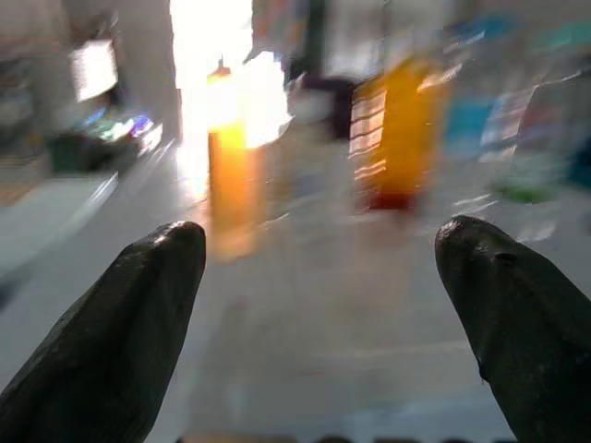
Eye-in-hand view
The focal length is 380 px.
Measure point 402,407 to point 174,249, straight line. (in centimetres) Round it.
approx. 19 centimetres
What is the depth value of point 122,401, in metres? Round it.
approx. 0.06 metres
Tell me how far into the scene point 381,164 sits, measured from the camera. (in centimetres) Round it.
approx. 34 centimetres
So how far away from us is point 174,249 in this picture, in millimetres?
approx. 81 millimetres
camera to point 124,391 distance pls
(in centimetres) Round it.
approx. 6 centimetres
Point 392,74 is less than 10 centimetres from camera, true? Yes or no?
no
